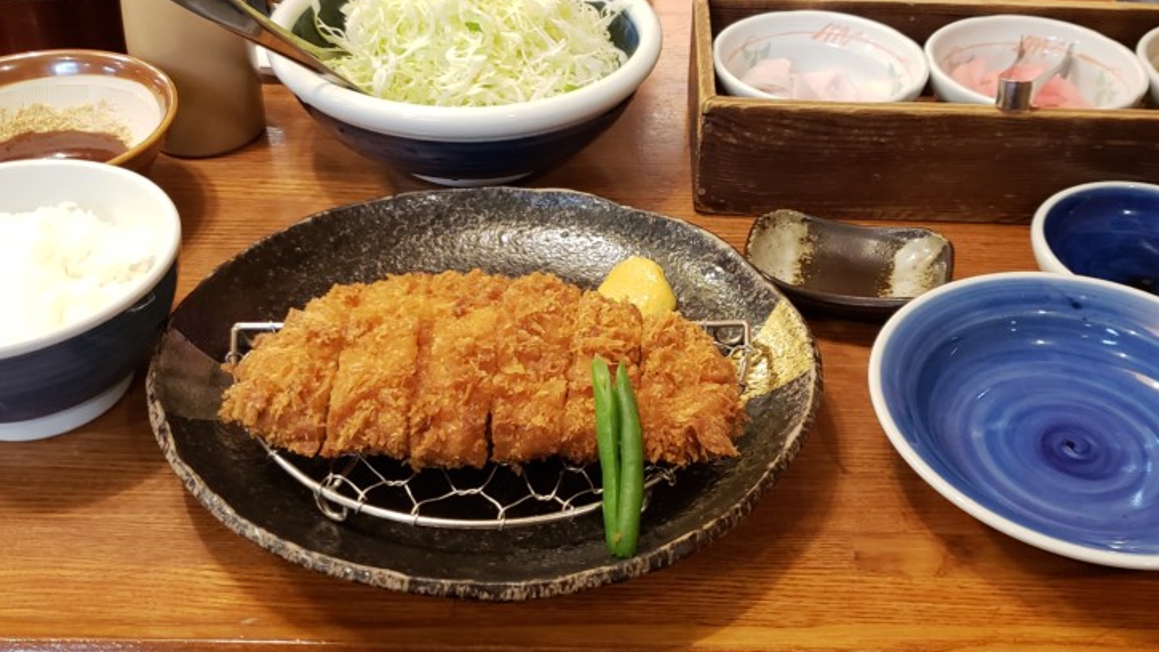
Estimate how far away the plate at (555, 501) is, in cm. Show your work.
Endpoints: (144, 392), (823, 392)
Physical size ~ 28.2 cm
Size in pixels = 823 - 144 = 679 px
Focal length ~ 1230 px
Depth = focal length * physical size / size in pixels = 1230 * 28.2 / 679 = 51.1 cm
